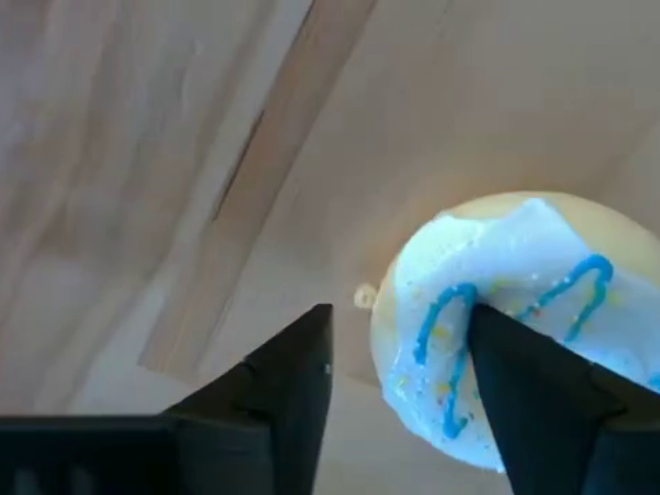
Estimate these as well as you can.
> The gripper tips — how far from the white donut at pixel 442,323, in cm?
Approx. 1.1 cm.
